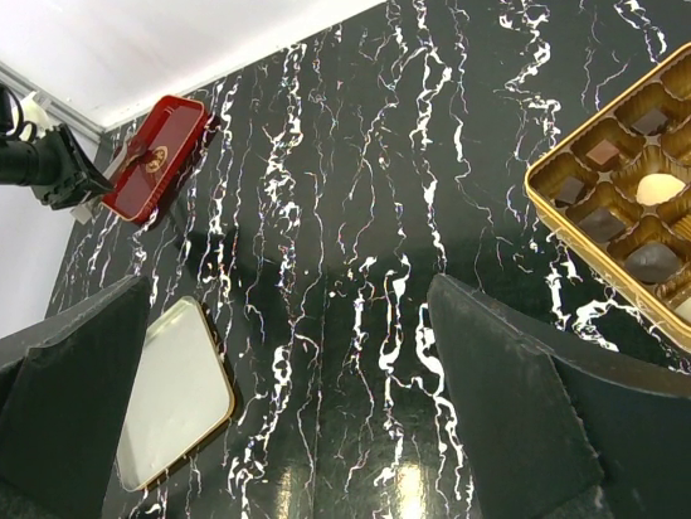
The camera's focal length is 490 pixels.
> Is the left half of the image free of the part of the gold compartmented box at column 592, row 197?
yes
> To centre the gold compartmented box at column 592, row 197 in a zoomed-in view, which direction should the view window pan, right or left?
right
